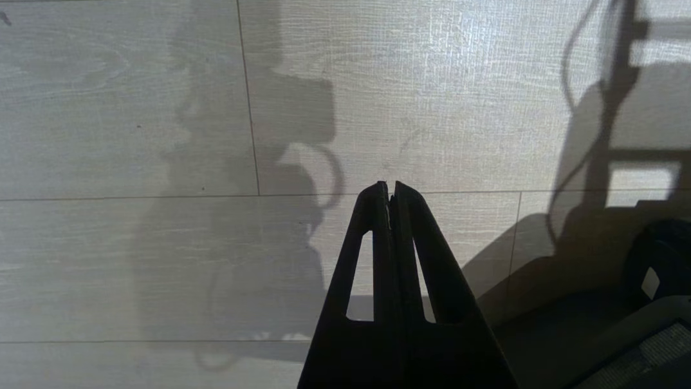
Camera distance of the spot at x=632, y=218? [mm] No need to be exact. Digits only.
454
i need the depth for the spot at x=108, y=346
[mm] No need to be exact. Digits only.
541
Need to know if the spot at x=238, y=15 is further from the camera than the spot at x=165, y=270. (Y/N)
N.
How far is the spot at x=285, y=17 from the spot at x=238, y=15? [mm] No need to be exact. Digits only.
44
Say the depth of the spot at x=656, y=116. [mm] No need to be exact. Digits only.
415
From the camera, how far is the spot at x=141, y=19? [mm] No need to be exact. Digits only.
401
I want to know how far the spot at x=285, y=17 is from the camera. [mm] No need to be exact. Digits only.
396
